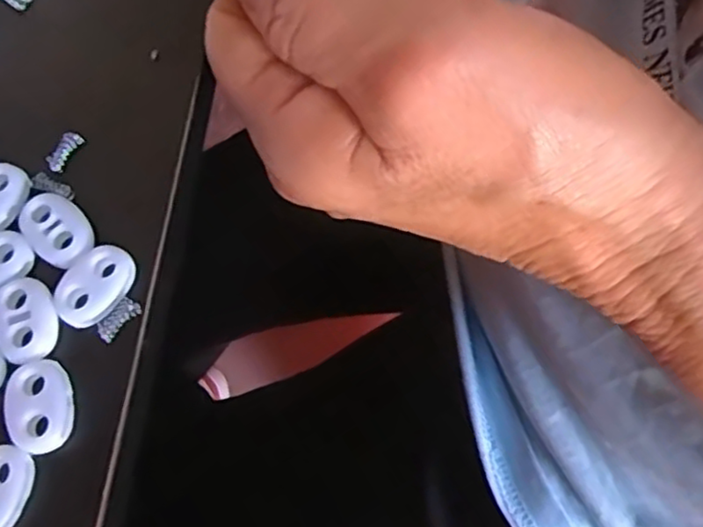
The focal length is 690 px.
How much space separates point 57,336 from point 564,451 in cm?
17.7

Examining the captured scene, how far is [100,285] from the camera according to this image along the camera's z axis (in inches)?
6.98

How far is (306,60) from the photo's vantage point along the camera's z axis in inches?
5.17

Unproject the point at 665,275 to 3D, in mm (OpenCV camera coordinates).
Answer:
(60, 2, 132)

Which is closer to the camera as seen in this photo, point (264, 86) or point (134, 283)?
point (264, 86)

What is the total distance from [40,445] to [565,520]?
18.8 centimetres

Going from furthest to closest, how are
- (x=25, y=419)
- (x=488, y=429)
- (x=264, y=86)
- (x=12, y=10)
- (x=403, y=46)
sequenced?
(x=488, y=429) > (x=12, y=10) > (x=25, y=419) > (x=264, y=86) > (x=403, y=46)

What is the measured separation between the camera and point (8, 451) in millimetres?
166

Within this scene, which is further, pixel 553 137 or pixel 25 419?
pixel 25 419

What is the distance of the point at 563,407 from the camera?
0.823ft

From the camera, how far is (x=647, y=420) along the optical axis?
8.67 inches

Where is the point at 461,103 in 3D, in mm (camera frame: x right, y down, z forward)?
(19, -27, 117)

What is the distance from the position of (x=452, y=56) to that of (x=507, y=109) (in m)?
0.01

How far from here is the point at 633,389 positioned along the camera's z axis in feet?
0.73

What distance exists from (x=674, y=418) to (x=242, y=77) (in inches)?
6.65

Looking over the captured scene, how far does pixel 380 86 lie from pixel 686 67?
5.17 inches

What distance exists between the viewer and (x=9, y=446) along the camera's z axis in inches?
6.60

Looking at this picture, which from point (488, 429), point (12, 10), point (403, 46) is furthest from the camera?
point (488, 429)

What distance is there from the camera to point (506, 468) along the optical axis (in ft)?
0.89

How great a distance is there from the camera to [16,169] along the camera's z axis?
0.19 meters

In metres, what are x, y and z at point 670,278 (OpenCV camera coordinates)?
(0.060, 0.003, 0.131)

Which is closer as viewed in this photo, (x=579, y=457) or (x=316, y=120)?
(x=316, y=120)

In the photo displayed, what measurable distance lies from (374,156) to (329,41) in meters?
0.02
